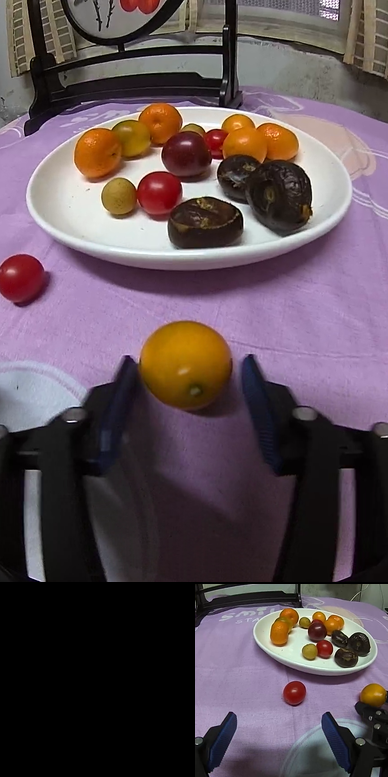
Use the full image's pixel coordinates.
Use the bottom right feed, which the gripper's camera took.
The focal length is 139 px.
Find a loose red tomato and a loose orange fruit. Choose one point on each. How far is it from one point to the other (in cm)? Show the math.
Loose red tomato: pixel (294, 692), depth ≈ 16.7 cm
Loose orange fruit: pixel (373, 695), depth ≈ 15.3 cm
Offset across the image ≈ 10.8 cm
Depth offset = 16.7 - 15.3 = 1.4 cm
Straight-line distance = √(offset across the image² + depth offset²) = √(10.8² + 1.4²) = 10.9 cm
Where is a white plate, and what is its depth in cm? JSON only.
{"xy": [294, 663], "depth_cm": 18.5}
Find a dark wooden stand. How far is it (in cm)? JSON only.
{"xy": [247, 599], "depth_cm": 40.5}
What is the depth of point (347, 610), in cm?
40.6
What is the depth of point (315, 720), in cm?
16.4
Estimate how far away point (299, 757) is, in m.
0.13
